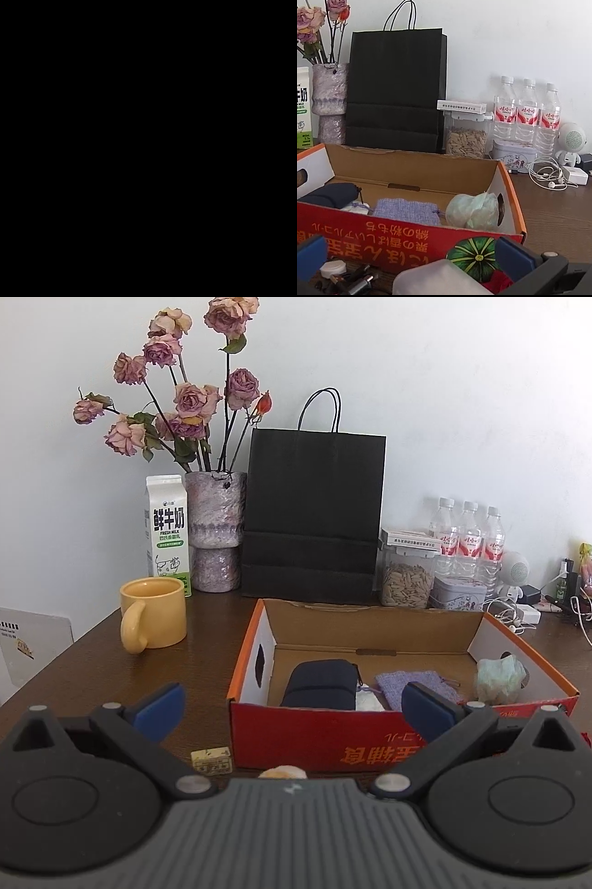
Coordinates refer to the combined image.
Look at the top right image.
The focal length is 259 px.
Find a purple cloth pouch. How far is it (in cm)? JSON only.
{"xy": [406, 211], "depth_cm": 36.8}
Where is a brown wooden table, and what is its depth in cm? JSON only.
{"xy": [585, 221], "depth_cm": 36.9}
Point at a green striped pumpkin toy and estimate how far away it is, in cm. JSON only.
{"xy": [475, 258], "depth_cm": 22.7}
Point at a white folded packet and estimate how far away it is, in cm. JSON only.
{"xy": [439, 287], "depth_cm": 18.5}
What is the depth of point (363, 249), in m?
0.252
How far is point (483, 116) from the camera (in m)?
0.564
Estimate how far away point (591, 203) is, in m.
0.436
